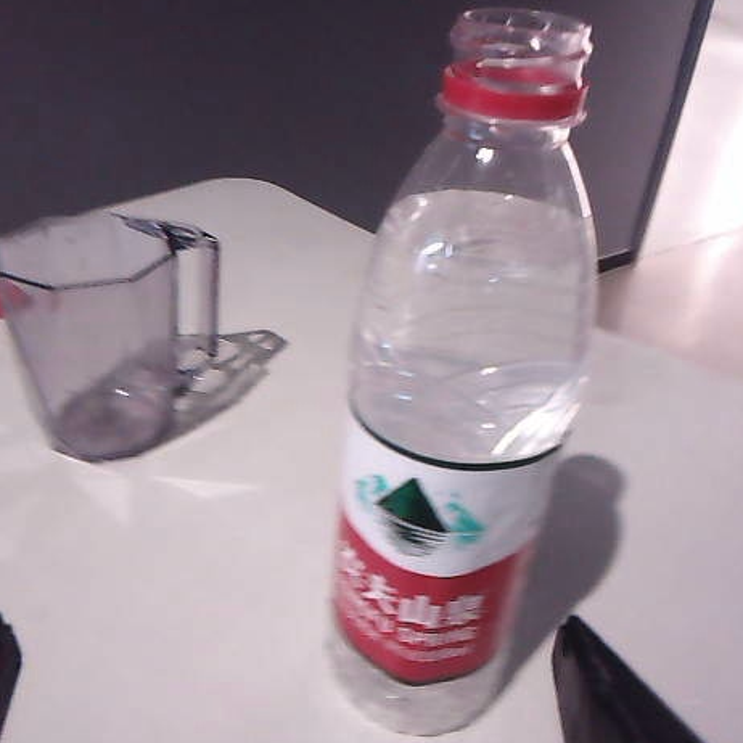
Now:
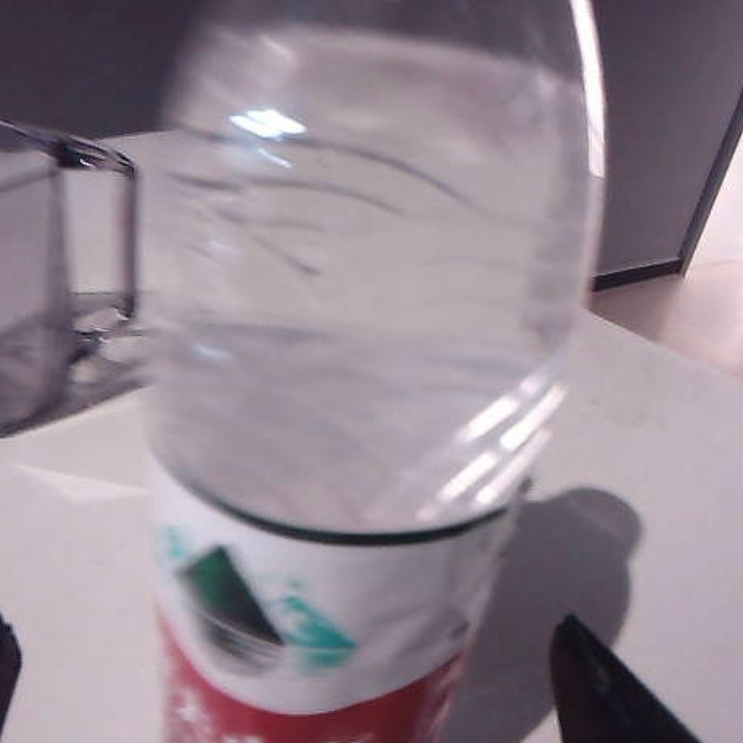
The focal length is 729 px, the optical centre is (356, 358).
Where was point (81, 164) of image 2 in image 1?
[183, 246]
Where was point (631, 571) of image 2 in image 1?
[619, 511]
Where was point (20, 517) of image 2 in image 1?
[167, 513]
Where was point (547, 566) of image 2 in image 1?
[559, 512]
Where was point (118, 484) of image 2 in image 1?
[232, 483]
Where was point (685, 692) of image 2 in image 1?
[667, 586]
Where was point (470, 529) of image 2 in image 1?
[542, 459]
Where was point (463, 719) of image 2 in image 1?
[517, 617]
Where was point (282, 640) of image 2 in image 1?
[446, 530]
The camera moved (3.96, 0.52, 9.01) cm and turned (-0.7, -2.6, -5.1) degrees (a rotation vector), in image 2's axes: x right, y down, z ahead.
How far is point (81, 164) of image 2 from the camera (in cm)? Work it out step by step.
In image 1: (183, 246)
Lens distortion: small
Corrected for the turn = (183, 246) rotated by (0.7, 2.6, 5.1) degrees = (228, 225)
Disparity in x = 228 - 81 = 147 px
Pixels from centre = 228 - 356 = -128 px
Depth = (focal length * move right - pixels from centre * move ahead) / disparity = (729 * 3.96 - (-128) * 9.01) / 147 = (2886.84 - (-1153.28)) / 147 = 4040.12 / 147 = 27.5 cm
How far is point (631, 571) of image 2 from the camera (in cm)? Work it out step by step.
In image 1: (619, 511)
Lens distortion: small
Corrected for the turn = (619, 511) rotated by (0.7, 2.6, 5.1) degrees = (642, 529)
Disparity in y = 529 - 571 = -42 px
Pixels from centre = 529 - 358 = 171 px
Depth = (focal length * move down - pixels from centre * move ahead) / disparity = (729 * 0.52 - 171 * 9.01) / (-42) = (379.08 - 1540.71) / (-42) = -1161.63 / (-42) = 27.7 cm
